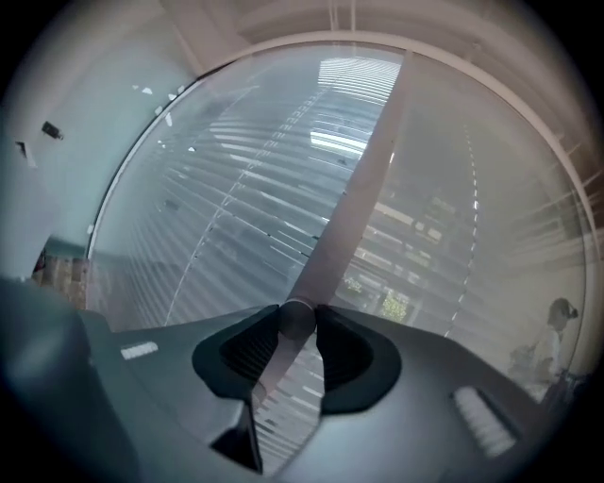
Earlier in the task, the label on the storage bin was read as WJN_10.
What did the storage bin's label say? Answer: It said WJN_10.
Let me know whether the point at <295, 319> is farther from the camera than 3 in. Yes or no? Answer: Yes
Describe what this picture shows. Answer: A fisheye view from a gripper shows its dark fingers near a long pole-like bar, with a large round glassy surface, window blinds and a person at the right behind it.
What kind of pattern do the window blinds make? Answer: Stripes
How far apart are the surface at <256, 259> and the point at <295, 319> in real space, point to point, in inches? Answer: ~3.3 in
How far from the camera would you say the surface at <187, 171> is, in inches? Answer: ~9.2 in
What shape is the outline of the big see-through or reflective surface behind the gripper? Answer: Its outline is rounded, like a large circle.
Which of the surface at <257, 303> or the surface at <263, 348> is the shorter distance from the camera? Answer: The surface at <263, 348>
